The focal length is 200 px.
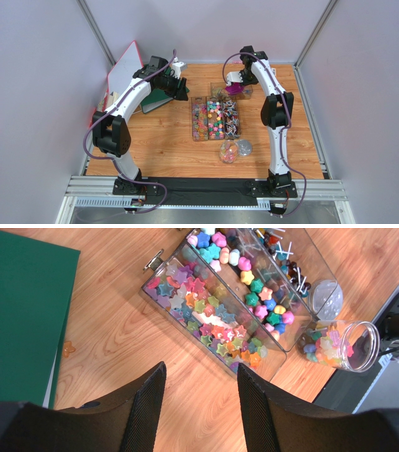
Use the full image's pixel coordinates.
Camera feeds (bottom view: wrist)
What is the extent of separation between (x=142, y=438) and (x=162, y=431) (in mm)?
249

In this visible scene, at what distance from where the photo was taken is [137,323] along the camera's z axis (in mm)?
289

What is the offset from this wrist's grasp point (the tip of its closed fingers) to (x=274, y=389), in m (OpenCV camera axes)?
(0.035, 0.004, -0.054)

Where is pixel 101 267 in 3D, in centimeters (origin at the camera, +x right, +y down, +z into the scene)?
(-13.3, -9.9, 26.5)

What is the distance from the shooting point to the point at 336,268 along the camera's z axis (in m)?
0.42

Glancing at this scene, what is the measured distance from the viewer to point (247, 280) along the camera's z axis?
33.4 cm

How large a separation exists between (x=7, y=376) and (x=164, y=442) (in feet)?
0.73

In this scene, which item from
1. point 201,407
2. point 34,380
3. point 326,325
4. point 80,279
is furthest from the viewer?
point 326,325

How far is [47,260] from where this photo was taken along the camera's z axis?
0.23m

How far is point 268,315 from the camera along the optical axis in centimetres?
34.7

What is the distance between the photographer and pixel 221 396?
351 millimetres

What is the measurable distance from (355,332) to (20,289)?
46.4 centimetres

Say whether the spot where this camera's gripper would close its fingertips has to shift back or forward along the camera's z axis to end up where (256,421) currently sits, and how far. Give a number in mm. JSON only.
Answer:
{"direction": "back", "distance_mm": 53}

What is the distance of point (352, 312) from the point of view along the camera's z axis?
45.0cm

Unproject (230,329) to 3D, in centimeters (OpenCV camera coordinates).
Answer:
(4.5, -1.9, 31.6)

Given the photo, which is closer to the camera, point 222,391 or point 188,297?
point 188,297

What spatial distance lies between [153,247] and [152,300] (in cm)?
7.5

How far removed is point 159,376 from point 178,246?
0.21 metres

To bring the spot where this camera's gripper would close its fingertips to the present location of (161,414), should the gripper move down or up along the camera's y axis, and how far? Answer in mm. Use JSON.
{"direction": "down", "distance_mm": 95}

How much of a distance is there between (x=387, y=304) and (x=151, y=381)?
62.7cm

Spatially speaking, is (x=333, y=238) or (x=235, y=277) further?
(x=333, y=238)

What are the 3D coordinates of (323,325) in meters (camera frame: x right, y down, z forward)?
(0.223, -0.031, 0.371)

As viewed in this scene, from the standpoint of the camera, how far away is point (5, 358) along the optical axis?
0.20 meters

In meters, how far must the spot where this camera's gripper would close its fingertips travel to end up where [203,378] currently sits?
0.19

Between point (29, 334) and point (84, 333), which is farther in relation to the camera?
point (84, 333)

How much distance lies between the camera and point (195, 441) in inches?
13.50

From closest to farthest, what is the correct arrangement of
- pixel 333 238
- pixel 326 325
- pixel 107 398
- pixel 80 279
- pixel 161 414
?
pixel 107 398
pixel 80 279
pixel 161 414
pixel 326 325
pixel 333 238
